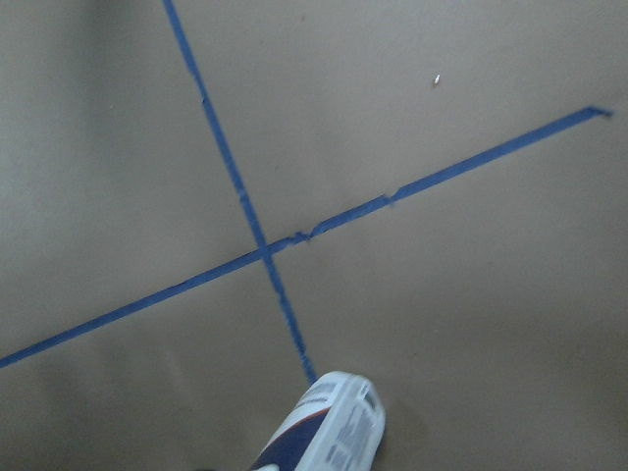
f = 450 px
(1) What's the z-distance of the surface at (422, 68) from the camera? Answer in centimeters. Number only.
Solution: 40.0
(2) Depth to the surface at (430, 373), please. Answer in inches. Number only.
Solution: 15.8
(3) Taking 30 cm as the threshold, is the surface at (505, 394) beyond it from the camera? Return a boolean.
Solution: True
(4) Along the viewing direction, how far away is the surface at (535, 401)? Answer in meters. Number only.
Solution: 0.381
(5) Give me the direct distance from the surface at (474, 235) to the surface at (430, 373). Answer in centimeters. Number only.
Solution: 12.7
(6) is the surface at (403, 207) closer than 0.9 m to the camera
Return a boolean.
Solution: True
